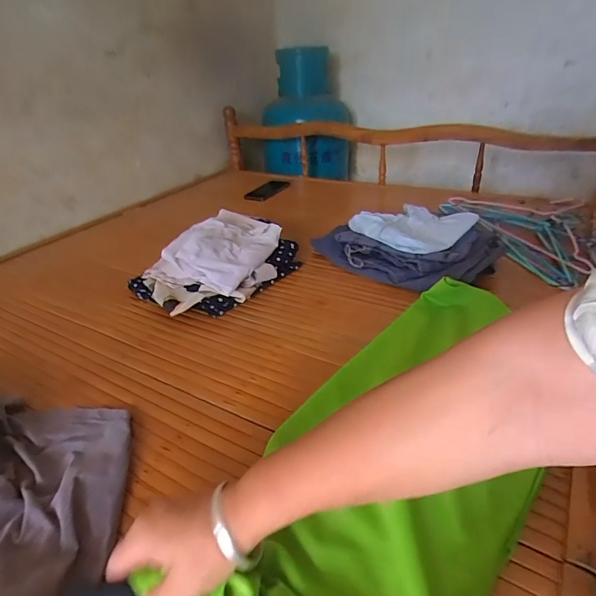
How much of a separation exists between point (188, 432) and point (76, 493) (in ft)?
0.408

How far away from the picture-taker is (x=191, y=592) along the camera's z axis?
0.272 meters

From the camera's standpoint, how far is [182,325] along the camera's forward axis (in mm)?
680

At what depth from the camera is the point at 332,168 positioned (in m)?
1.557

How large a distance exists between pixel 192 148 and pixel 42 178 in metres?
0.506

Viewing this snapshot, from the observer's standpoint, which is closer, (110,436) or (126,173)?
(110,436)

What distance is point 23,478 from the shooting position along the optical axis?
0.440 metres

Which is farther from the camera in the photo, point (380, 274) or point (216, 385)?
point (380, 274)

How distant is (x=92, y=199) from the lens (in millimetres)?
1202

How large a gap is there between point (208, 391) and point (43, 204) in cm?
82.5

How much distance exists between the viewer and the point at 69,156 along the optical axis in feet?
3.658

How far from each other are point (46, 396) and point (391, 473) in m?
0.484

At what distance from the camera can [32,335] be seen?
0.684 meters

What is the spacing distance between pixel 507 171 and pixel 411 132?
1.471 feet

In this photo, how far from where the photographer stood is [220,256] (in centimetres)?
71.0

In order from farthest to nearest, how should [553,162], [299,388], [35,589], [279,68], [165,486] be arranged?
[279,68] > [553,162] > [299,388] > [165,486] > [35,589]

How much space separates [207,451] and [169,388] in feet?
0.414

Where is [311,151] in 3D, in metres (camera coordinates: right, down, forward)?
(0.046, -0.518, 1.474)

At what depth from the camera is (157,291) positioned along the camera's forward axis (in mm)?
693

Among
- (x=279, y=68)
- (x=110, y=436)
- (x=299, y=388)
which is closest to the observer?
(x=110, y=436)

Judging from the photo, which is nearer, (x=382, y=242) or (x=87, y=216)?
(x=382, y=242)

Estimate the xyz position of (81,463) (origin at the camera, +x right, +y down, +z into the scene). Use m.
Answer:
(-0.233, 0.178, 0.447)

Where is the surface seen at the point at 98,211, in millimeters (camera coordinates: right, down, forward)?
(-587, -252, 1220)
